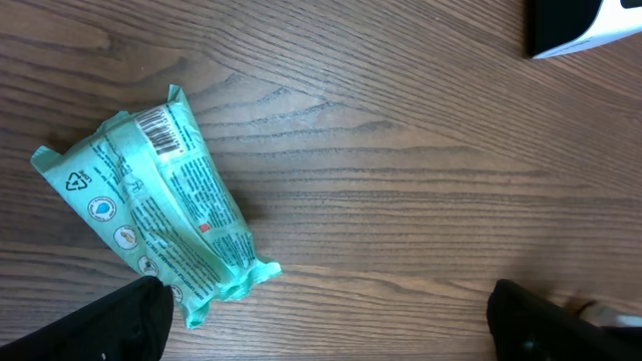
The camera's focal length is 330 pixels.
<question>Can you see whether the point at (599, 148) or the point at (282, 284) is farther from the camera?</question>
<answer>point at (599, 148)</answer>
